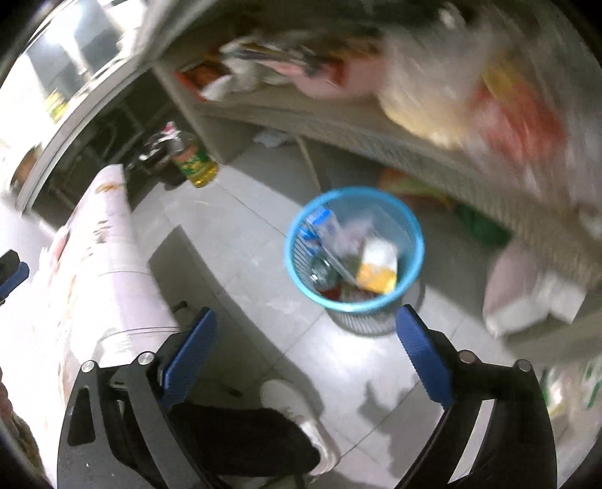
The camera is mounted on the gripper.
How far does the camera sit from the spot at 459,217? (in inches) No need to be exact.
The camera is 23 inches from the spot at 459,217.
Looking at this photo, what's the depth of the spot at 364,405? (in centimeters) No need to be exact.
Somewhere near 42 centimeters.
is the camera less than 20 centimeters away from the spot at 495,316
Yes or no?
No.
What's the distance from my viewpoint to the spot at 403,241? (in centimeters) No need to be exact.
Estimated at 45 centimeters.
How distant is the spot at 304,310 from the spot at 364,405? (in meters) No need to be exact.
~0.29 meters
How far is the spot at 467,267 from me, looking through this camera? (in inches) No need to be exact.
Roughly 20 inches from the viewpoint.
